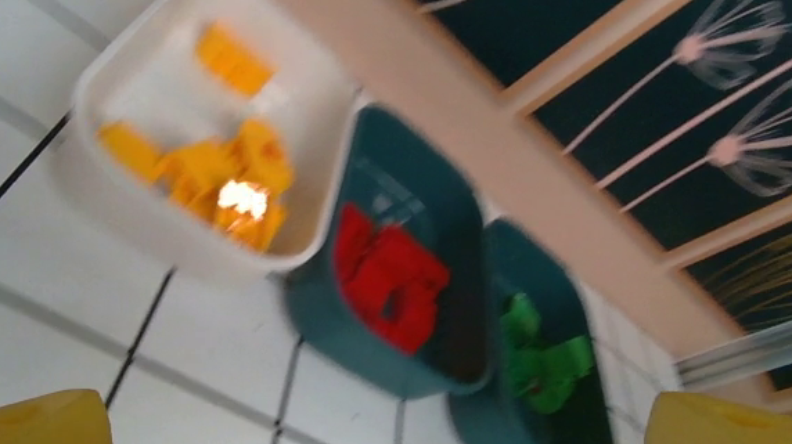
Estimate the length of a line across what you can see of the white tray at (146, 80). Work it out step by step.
Real size ~ 16.3 cm
Edge pixels: (102, 53), (331, 209)
Apparent size = sqrt((331 - 102)**2 + (209 - 53)**2) = 277 px
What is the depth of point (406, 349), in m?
0.429
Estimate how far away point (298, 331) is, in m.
0.373
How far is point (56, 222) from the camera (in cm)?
30.2
